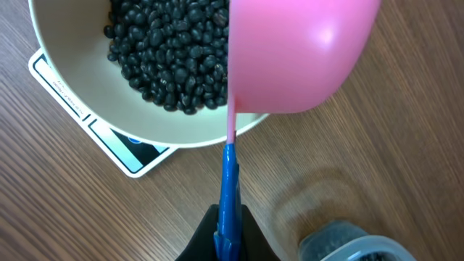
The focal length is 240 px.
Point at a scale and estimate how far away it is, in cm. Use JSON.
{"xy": [135, 156], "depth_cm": 24.0}
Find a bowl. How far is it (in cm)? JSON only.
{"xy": [69, 21], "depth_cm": 15.6}
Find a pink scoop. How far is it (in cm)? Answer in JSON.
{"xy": [299, 38], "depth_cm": 7.7}
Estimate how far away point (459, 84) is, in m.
0.265
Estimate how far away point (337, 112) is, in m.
0.263
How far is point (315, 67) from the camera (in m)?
0.081
